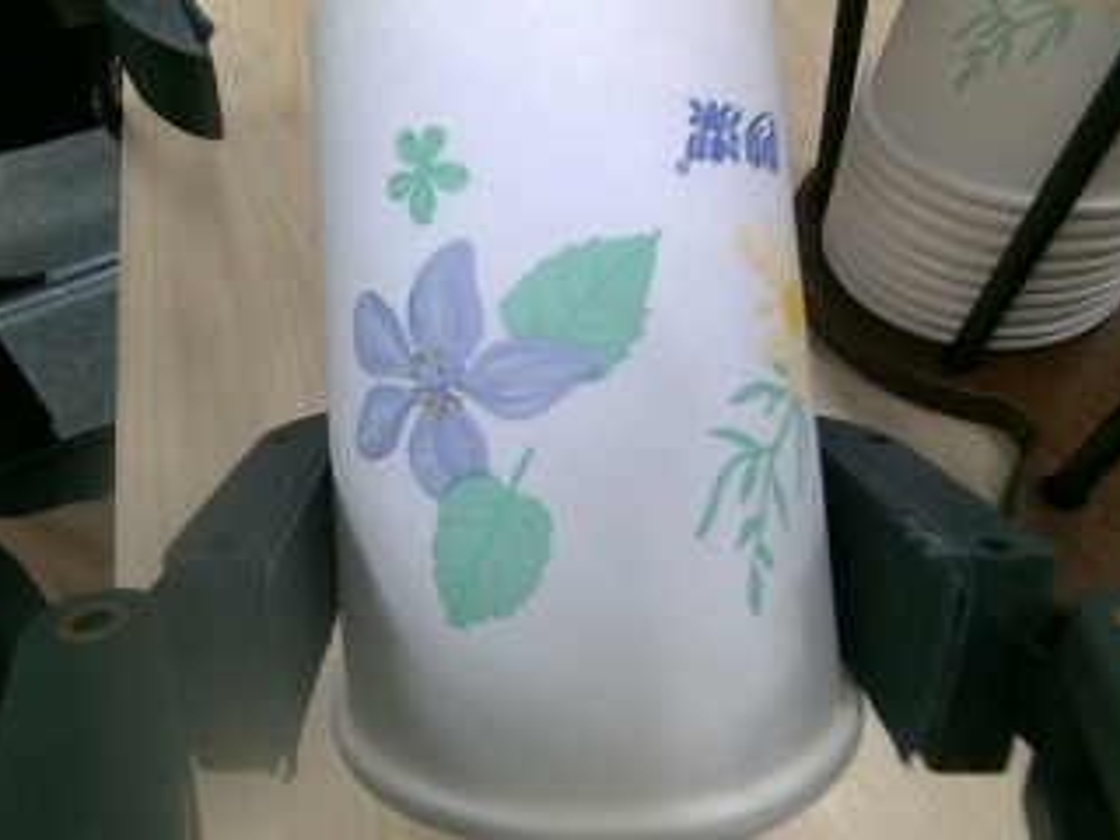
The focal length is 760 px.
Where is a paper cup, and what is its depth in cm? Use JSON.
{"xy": [596, 691], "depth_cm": 5.9}
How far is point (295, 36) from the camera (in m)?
0.34
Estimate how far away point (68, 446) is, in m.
0.41
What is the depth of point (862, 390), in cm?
19.3
